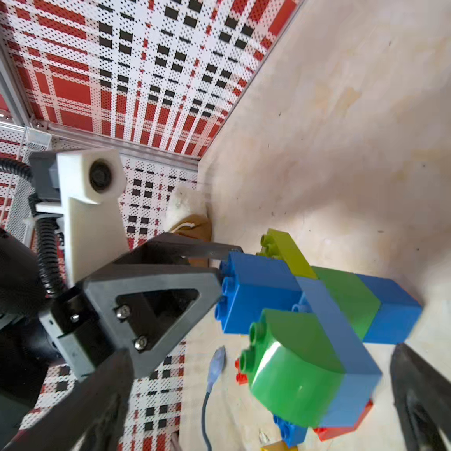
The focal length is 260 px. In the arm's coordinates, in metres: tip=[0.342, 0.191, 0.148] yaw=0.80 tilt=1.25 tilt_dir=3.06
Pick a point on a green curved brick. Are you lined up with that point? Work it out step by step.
Green curved brick: pixel (290, 365)
Spot straight below the gripper: (332, 360)
Gap right in the image ≈ -0.009 m
Gap up in the image ≈ -0.002 m
Image right, in the arm's axes = (cos(yaw), sin(yaw)) = (cos(0.80), sin(0.80)) = (0.697, 0.717)
Image up, in the arm's axes = (-sin(yaw), cos(yaw)) = (-0.717, 0.697)
Move = gap right · image right + gap up · image up = -0.009 · (0.697, 0.717) + (-0.002) · (-0.717, 0.697) = (-0.005, -0.008) m
Goal = tip + move = (0.342, 0.191) + (-0.005, -0.008) = (0.337, 0.183) m
Distance to move = √((-0.005)² + (-0.008)²) = 0.009 m
Lined up (within 0.02 m)? 0.009 < 0.02, so yes
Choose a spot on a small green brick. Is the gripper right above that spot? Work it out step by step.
Small green brick: pixel (358, 304)
Spot straight below the gripper: (332, 360)
Gap right in the image ≈ -0.029 m (measured in the arm's xy plane; from this camera angle, the point appears right of the landing spot)
Gap up in the image ≈ 0.024 m
Image right, in the arm's axes = (cos(yaw), sin(yaw)) = (cos(0.80), sin(0.80)) = (0.697, 0.717)
Image up, in the arm's axes = (-sin(yaw), cos(yaw)) = (-0.717, 0.697)
Move = gap right · image right + gap up · image up = -0.029 · (0.697, 0.717) + 0.024 · (-0.717, 0.697) = (-0.037, -0.004) m
Goal = tip + move = (0.342, 0.191) + (-0.037, -0.004) = (0.305, 0.187) m
Distance to move = √((-0.037)² + (-0.004)²) = 0.037 m
Lined up (within 0.02 m)? 0.037 ≥ 0.02, so no
